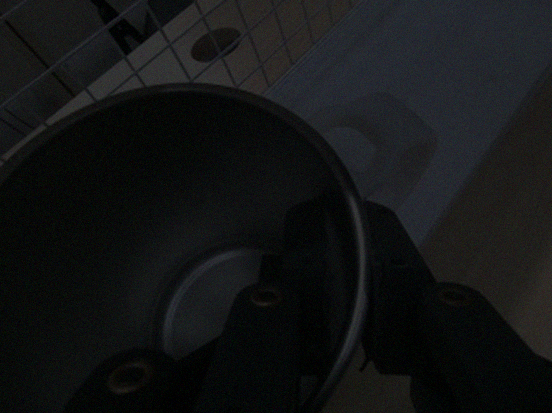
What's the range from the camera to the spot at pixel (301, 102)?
26.8cm
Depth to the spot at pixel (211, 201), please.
16.9cm
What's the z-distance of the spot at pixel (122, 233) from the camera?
16.4cm
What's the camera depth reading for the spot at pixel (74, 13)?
159.3cm
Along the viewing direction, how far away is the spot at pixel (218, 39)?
36.1cm
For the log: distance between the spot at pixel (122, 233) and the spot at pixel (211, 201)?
3.7cm
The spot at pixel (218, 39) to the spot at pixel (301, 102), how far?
14.0cm
